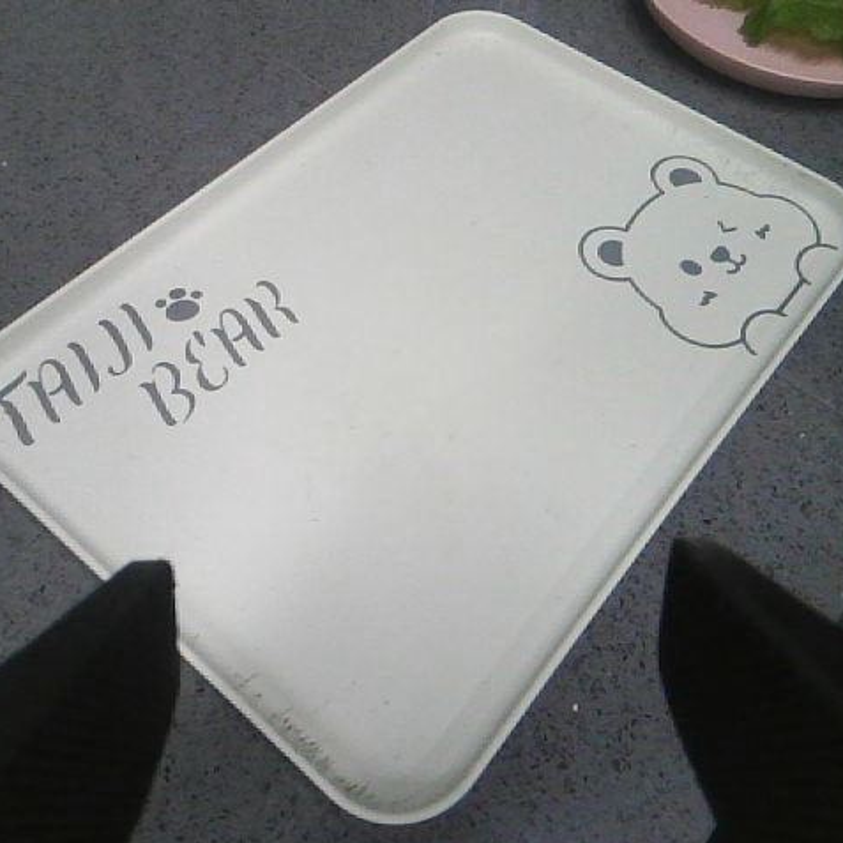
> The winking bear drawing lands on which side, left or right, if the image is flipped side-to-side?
left
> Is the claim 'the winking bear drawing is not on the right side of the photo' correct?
no
